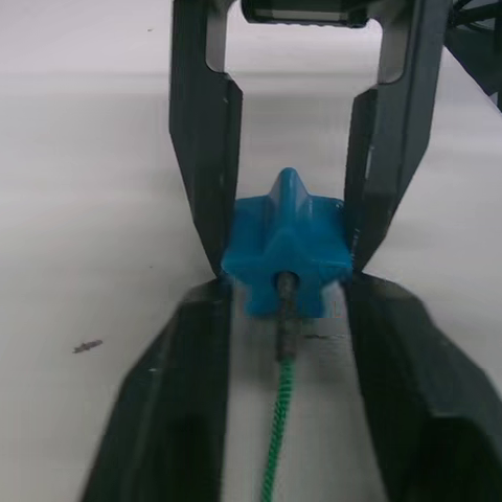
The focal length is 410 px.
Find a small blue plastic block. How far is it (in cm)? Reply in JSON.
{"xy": [288, 230], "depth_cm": 8.9}
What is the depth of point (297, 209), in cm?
9.5
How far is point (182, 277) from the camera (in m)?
0.122
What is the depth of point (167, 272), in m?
0.124
